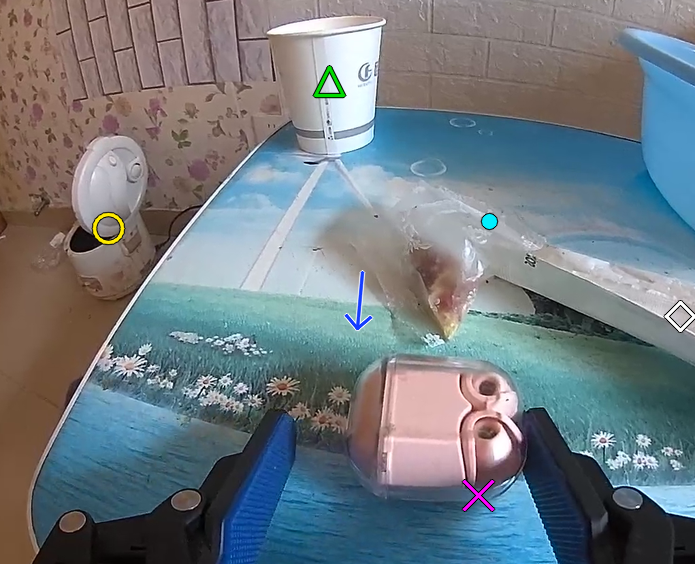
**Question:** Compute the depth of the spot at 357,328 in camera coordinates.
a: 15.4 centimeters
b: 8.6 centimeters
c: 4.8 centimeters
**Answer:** a: 15.4 centimeters

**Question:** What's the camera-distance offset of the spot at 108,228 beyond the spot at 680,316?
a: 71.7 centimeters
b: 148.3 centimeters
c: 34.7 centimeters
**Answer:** a: 71.7 centimeters

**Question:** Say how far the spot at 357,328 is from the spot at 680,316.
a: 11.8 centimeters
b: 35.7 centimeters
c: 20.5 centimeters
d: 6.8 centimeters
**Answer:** a: 11.8 centimeters

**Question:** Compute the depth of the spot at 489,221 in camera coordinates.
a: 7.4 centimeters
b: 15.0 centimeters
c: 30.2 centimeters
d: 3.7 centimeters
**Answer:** b: 15.0 centimeters

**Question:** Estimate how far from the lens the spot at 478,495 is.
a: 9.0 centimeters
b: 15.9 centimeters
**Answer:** a: 9.0 centimeters

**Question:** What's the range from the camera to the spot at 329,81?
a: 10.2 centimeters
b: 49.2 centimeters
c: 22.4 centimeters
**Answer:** c: 22.4 centimeters

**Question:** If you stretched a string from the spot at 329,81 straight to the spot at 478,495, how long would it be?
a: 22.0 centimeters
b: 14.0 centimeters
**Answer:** a: 22.0 centimeters

